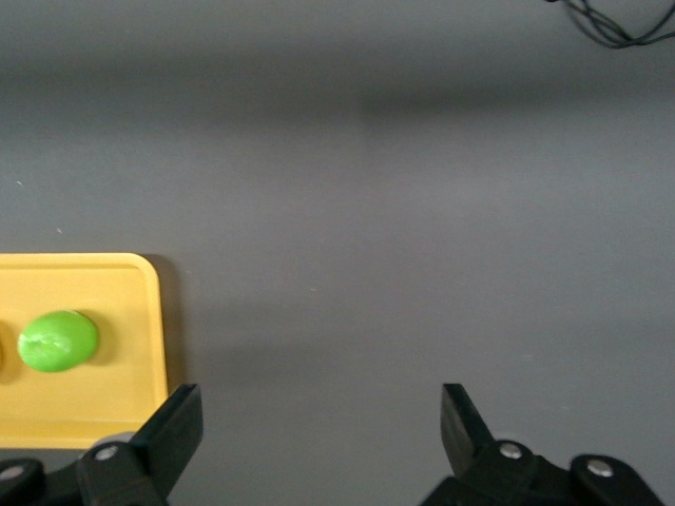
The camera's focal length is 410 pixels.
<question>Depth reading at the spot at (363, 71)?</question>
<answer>about 49.1 cm</answer>
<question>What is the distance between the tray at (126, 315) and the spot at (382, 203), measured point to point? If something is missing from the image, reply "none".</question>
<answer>about 37.1 cm</answer>
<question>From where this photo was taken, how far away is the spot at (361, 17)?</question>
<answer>about 48.4 cm</answer>
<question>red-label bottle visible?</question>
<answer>no</answer>
